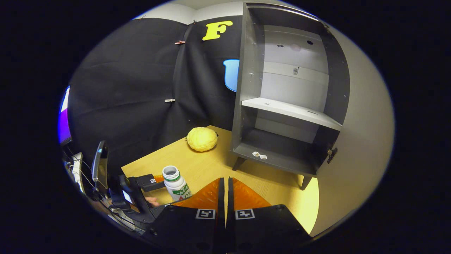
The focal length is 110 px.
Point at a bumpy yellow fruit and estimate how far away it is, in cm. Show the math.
Position in the image: (202, 137)
Edge pixels: (186, 139), (217, 139)
Size in pixels = 217 - 186 = 31 px
True size ≈ 18.3 cm
Depth = focal length × true size / size in pixels = 110 × 18.3 / 31 = 64.9 cm
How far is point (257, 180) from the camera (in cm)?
45.8
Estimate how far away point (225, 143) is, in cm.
76.0
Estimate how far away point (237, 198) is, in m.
0.087
